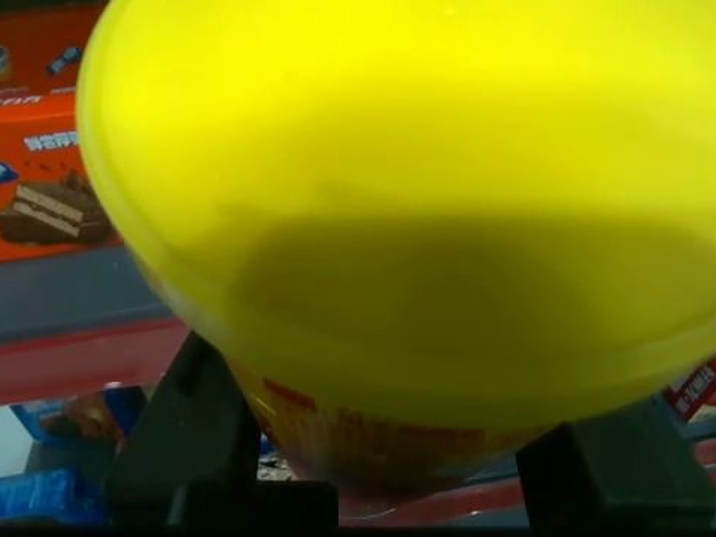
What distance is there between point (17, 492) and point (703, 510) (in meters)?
0.623

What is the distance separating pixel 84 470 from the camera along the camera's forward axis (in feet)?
1.847

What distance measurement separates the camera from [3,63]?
15.07 inches

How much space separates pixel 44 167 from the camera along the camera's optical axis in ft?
0.893

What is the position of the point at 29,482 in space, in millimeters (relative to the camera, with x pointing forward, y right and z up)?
(499, -355, -231)

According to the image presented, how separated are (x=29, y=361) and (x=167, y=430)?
0.788 feet

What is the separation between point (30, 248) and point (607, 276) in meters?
0.348

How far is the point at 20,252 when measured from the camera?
0.306 m

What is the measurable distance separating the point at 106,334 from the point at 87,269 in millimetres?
57

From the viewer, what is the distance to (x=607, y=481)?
0.078 metres

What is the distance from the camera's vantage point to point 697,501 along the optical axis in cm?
7.6

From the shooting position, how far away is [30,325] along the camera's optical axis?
27.6 centimetres

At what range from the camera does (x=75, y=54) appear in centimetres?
38.8

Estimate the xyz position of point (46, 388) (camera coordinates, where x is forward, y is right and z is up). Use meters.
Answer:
(0.272, -0.182, -0.070)

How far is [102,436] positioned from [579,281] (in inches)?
26.16

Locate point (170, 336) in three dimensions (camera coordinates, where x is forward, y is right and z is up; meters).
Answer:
(0.279, -0.110, -0.040)

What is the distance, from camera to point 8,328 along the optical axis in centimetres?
27.4

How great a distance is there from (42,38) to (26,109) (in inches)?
6.85
